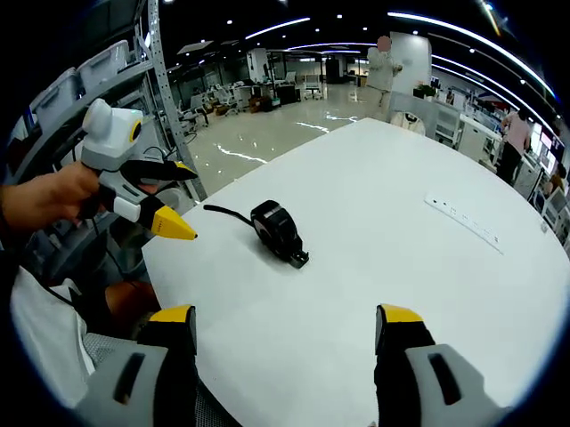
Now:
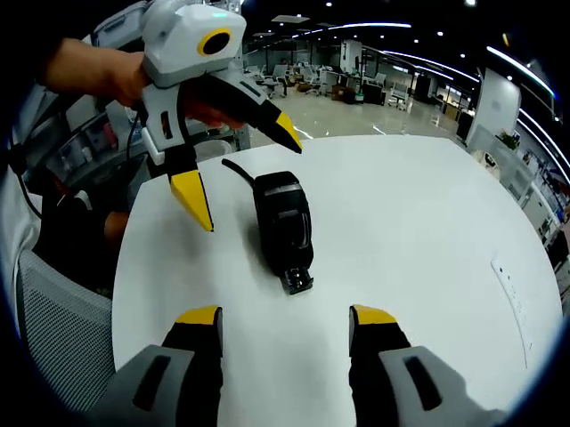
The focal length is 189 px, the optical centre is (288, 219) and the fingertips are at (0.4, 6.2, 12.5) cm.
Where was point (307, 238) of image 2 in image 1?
[295, 232]
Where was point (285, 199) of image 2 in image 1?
[278, 216]
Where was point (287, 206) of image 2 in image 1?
[280, 219]
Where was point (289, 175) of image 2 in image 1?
[272, 202]
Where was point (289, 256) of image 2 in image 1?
[288, 247]
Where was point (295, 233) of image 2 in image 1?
[289, 231]
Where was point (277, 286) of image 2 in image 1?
[290, 267]
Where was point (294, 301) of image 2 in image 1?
[303, 271]
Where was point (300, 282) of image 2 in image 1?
[302, 258]
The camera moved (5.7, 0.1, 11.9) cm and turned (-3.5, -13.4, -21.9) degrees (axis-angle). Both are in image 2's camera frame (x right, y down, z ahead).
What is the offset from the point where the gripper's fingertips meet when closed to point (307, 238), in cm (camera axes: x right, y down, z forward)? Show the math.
Match in image 1: (295, 232)
Lens distortion: small
Without the rotation = (295, 232) rotated by (3.5, 13.4, 21.9) degrees = (336, 231)
Disparity in x = 336 − 307 = 29 px
Pixels from centre = 336 − 288 = 48 px
Depth = (focal length × move right − pixels from centre × move ahead) ÷ disparity = (189 × 5.7 − 48 × 11.9) ÷ 29 = (1077.3 − 571.2) ÷ 29 = 506.1 ÷ 29 = 17.5 cm
Right of the camera = (x − centre x) × depth ÷ focal length = (307 − 288) × 17.5 ÷ 189 = 1.8 cm
Down from the camera = (y − centre y) × depth ÷ focal length = (238 − 219) × 17.5 ÷ 189 = 1.8 cm
Offset = (right, down, depth) − fingertips = (1.8, 1.8, 17.5) − (0.4, 6.2, 12.5) = (1.4, -4.4, 5.0) cm
Would closing now pinch that exact spot? no
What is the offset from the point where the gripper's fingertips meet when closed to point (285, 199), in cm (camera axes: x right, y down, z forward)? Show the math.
Match in image 1: (278, 216)
Lens distortion: small
Without the rotation = (278, 216) rotated by (3.5, 13.4, 21.9) degrees = (326, 209)
Disparity in x = 326 − 285 = 41 px
Pixels from centre = 326 − 288 = 38 px
Depth = (focal length × move right − pixels from centre × move ahead) ÷ disparity = (189 × 5.7 − 38 × 11.9) ÷ 41 = (1077.3 − 452.2) ÷ 41 = 625.1 ÷ 41 = 15.2 cm
Right of the camera = (x − centre x) × depth ÷ focal length = (285 − 288) × 15.2 ÷ 189 = -0.2 cm
Down from the camera = (y − centre y) × depth ÷ focal length = (199 − 219) × 15.2 ÷ 189 = -1.6 cm
Offset = (right, down, depth) − fingertips = (-0.2, -1.6, 15.2) − (0.4, 6.2, 12.5) = (-0.6, -7.8, 2.7) cm
Would closing now pinch that exact spot? no
